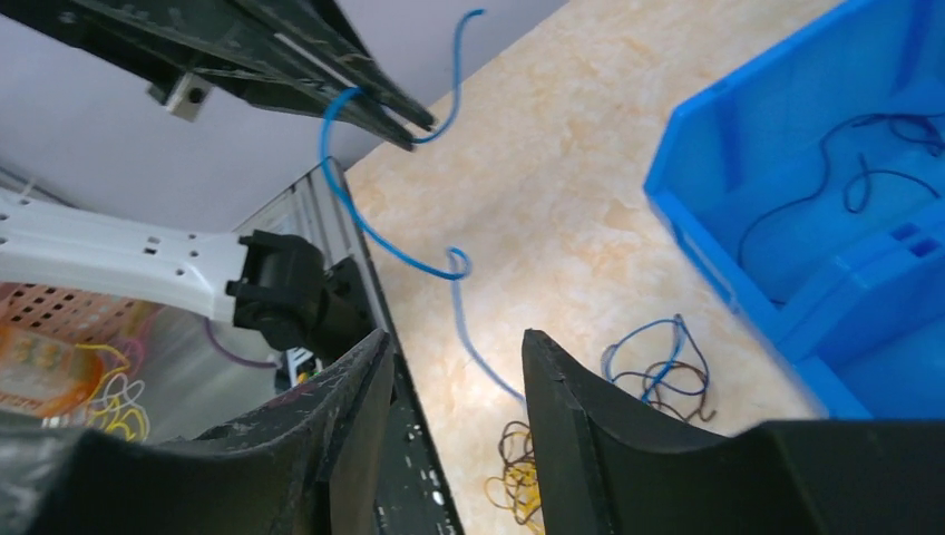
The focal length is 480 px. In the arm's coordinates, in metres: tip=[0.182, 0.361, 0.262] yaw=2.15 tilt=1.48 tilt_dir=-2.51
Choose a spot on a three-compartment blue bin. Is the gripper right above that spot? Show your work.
Three-compartment blue bin: at (796, 181)
Spot straight below the gripper: (622, 479)
Gap right in the picture ≈ 0.171 m
Gap up in the picture ≈ 0.200 m
Picture right, in the arm's axes = (cos(yaw), sin(yaw)) = (cos(2.15), sin(2.15)) = (-0.547, 0.837)
Picture up, in the arm's axes = (-sin(yaw), cos(yaw)) = (-0.837, -0.547)
Move = gap right × picture right + gap up × picture up = 0.171 × (-0.547, 0.837) + 0.200 × (-0.837, -0.547) = (-0.261, 0.034) m
Goal = tip + move = (0.182, 0.361) + (-0.261, 0.034) = (-0.079, 0.395) m
Distance to move = √((-0.261)² + 0.034²) = 0.263 m
Lined up (within 0.02 m)? 0.263 ≥ 0.02, so no
